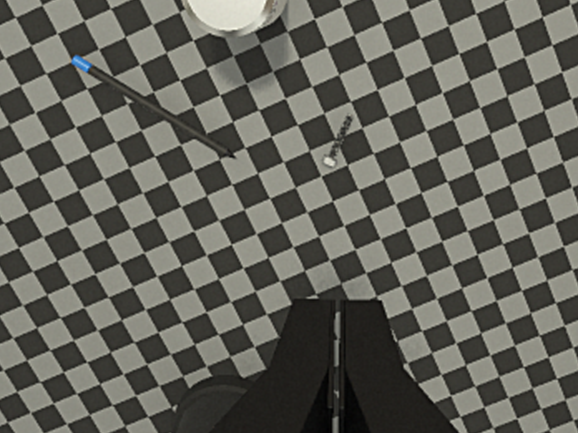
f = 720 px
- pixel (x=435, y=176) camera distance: 0.557m
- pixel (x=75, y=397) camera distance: 0.628m
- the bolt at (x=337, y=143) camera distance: 0.545m
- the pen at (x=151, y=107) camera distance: 0.545m
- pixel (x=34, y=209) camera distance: 0.581m
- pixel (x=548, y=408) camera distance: 0.611m
